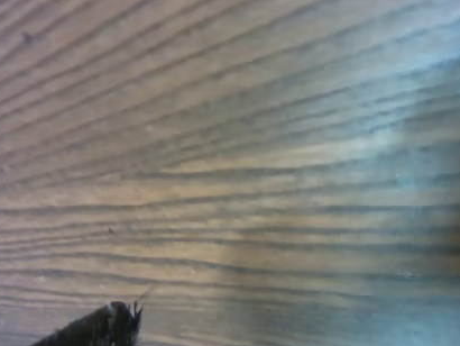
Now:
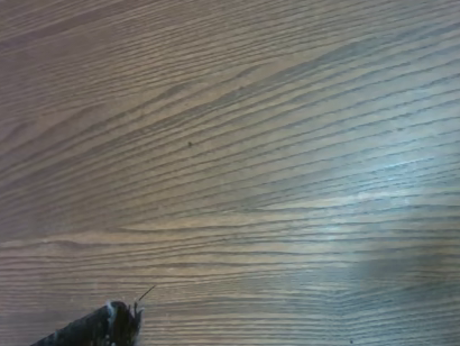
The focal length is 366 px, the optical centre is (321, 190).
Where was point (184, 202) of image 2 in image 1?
[39, 159]
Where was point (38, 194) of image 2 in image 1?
out of view
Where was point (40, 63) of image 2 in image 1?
out of view
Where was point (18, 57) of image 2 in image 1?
out of view
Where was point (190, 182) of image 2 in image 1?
[41, 119]
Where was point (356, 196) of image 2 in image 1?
[370, 139]
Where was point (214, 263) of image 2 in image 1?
[103, 274]
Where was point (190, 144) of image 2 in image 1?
[28, 38]
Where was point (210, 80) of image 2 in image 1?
out of view
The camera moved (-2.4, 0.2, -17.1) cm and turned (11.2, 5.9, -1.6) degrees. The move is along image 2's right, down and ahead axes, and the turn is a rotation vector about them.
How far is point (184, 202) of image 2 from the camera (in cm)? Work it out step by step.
In image 1: (39, 159)
Lens distortion: small
Without the rotation = (39, 159) rotated by (-11.2, -5.9, 1.6) degrees = (-27, 222)
Disparity in x = -27 - 184 = -211 px
Pixels from centre = -27 - 321 = -348 px
Depth = (focal length * move right - pixels from centre * move ahead) / disparity = (366 * (-2.4) - (-348) * (-17.1)) / (-211) = (-878.4 - 5950.8) / (-211) = -6829.2 / (-211) = 32.4 cm
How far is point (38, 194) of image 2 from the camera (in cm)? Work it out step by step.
In image 1: out of view, so can't triangulate
Depth ~ 36.3 cm
